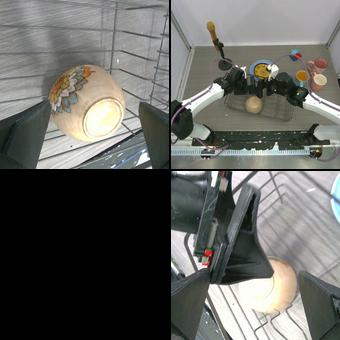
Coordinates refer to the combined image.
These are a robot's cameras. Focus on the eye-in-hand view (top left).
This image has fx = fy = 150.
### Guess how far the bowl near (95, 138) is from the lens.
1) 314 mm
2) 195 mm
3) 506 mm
2)

